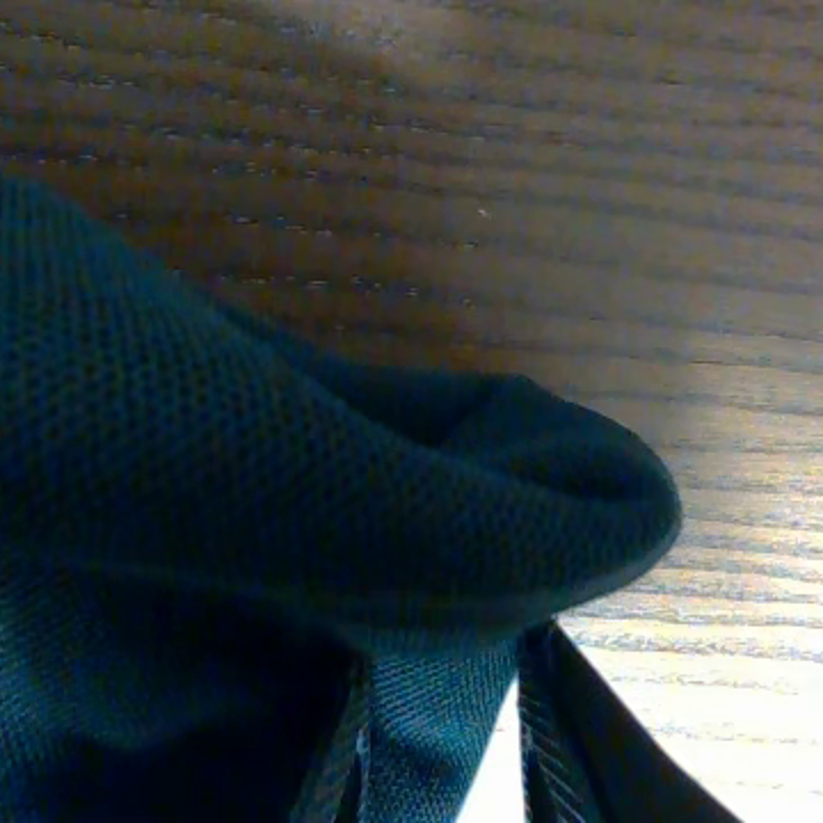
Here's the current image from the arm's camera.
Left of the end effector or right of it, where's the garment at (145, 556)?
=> left
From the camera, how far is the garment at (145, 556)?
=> ~6.5cm
